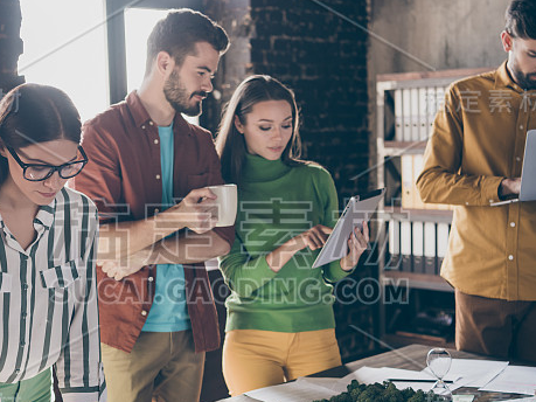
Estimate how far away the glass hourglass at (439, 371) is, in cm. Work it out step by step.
Opposite edges: (439, 347), (437, 394)
Real size ≈ 11.5 cm
Size in the image = sqrt((439 - 437)^2 + (394 - 347)^2) = 47 px
Focal length ≈ 850 px
Distance = focal length * real size / size in the image = 850 * 11.5 / 47 = 208.0 cm
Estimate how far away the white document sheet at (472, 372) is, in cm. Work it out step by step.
Opposite edges: (450, 361), (508, 364)
Real size ≈ 15.7 cm
Size in the image = sqrt((508 - 450)^2 + (364 - 361)^2) = 58 px
Distance = focal length * real size / size in the image = 850 * 15.7 / 58 = 230.1 cm
